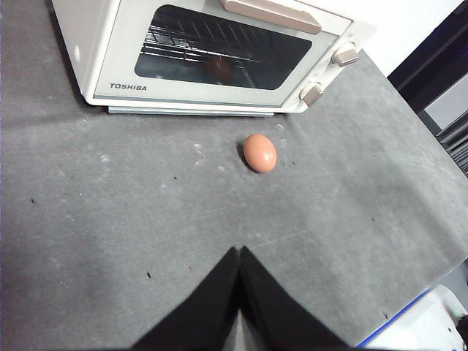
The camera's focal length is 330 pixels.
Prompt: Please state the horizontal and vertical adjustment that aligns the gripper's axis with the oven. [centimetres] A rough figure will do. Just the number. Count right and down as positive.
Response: -3, -7

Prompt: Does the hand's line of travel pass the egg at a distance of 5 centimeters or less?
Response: No.

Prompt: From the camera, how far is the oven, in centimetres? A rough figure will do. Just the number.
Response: 38

